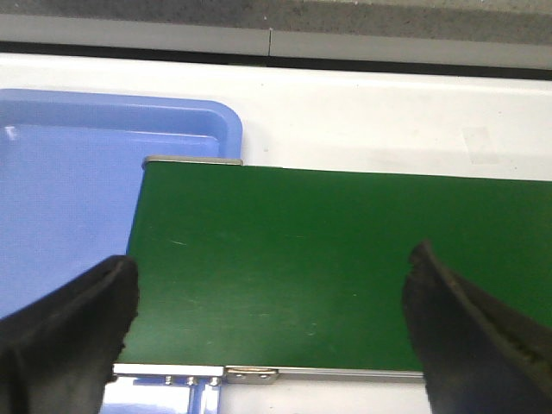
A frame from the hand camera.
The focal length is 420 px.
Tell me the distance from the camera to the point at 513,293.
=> 30.5 cm.
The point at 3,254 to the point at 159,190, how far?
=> 15.5 cm.
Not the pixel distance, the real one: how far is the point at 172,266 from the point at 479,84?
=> 40.1 cm.
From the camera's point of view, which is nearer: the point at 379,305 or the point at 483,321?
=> The point at 483,321.
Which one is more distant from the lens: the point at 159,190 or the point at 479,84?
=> The point at 479,84.
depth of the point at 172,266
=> 29.5 cm.
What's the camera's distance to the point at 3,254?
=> 36.0 cm.
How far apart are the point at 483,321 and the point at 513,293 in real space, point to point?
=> 26.9 cm.
